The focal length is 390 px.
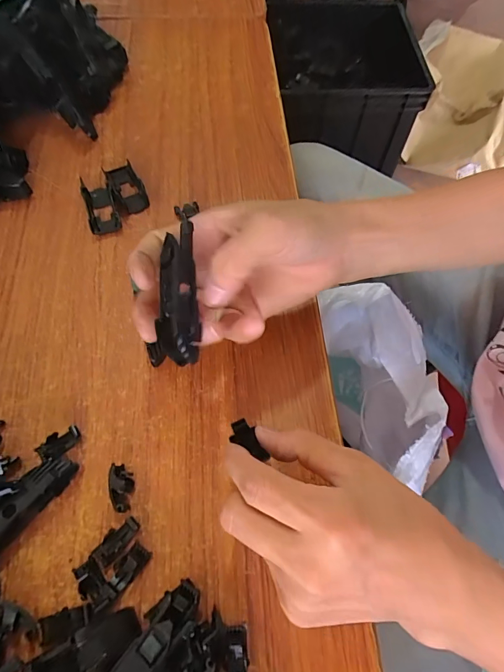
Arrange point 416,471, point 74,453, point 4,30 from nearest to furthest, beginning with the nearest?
point 74,453, point 416,471, point 4,30

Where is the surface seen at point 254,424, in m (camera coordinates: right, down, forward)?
(0.002, 0.056, 0.247)

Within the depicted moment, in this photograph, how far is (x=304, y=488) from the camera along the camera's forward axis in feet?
0.542

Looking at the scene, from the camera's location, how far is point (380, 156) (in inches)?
41.27

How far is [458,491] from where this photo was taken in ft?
1.227

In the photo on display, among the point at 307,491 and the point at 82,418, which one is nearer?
the point at 307,491

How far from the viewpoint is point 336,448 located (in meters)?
0.194

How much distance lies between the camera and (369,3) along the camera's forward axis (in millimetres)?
1107

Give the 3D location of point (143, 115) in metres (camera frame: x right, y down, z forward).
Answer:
(-0.105, -0.213, 0.376)

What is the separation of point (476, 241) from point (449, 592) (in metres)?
0.212

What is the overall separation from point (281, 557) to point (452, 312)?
32.6 cm

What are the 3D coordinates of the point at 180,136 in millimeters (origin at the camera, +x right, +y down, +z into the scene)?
(-68, -190, 371)

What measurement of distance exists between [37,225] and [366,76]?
1.109 meters

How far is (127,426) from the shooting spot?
245 millimetres

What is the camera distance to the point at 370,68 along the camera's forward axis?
107.0cm

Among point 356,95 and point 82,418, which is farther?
point 356,95

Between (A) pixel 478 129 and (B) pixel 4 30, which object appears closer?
(B) pixel 4 30

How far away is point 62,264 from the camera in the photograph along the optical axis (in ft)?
0.979

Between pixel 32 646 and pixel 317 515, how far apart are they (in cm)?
16.3

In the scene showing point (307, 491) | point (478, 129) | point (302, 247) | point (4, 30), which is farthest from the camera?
point (478, 129)

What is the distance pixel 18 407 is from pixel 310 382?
19.0 centimetres

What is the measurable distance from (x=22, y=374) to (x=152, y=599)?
0.524ft

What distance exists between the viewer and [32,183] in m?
0.331
